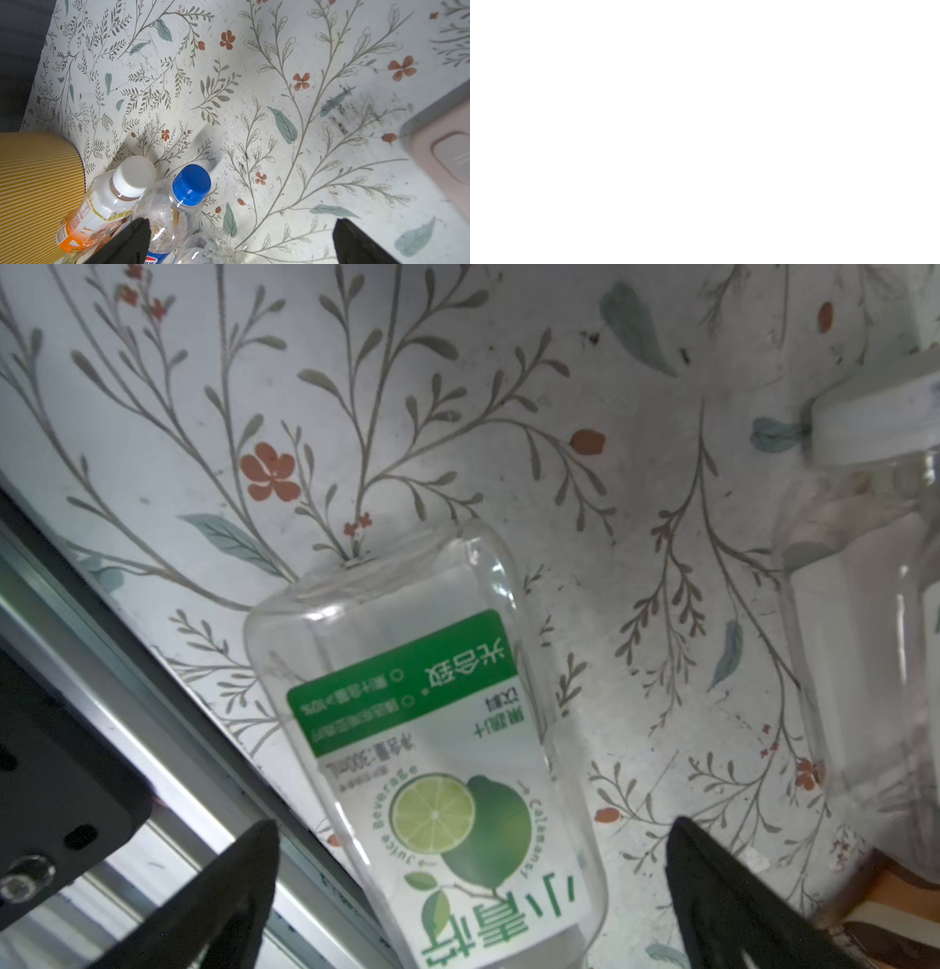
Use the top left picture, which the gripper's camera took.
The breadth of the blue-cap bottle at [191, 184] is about 1 inch.
